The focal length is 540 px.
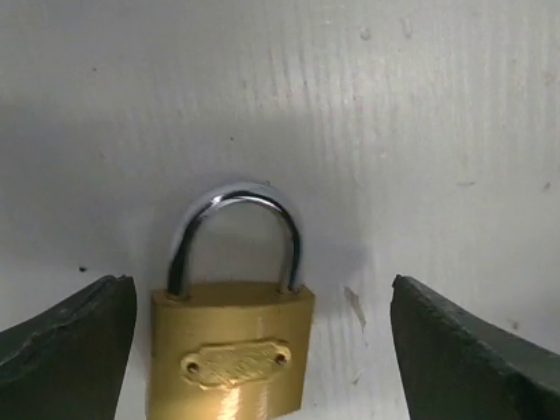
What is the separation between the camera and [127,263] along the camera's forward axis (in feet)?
0.507

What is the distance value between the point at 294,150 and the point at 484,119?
0.189 ft

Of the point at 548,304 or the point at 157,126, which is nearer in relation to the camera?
the point at 157,126

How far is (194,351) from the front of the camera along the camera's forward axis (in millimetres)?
145

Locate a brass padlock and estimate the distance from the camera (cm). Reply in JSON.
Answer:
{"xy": [230, 362], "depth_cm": 14.7}

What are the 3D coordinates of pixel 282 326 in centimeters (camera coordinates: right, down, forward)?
(0.0, 3.3, 15.1)

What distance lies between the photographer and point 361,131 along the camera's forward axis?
15.6cm

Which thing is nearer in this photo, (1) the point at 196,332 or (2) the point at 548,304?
(1) the point at 196,332

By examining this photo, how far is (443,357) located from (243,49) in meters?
0.093

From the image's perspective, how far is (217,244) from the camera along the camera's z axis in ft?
0.517

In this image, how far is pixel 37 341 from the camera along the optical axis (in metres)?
0.093

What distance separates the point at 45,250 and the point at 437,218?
4.60 inches

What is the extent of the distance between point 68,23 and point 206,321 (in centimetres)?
8.6

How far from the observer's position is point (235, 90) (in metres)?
0.148

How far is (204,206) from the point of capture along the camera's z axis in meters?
0.154

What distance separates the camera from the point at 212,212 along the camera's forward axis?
0.155 m

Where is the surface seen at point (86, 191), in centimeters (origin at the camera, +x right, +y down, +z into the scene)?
(-5.4, -0.5, 14.8)
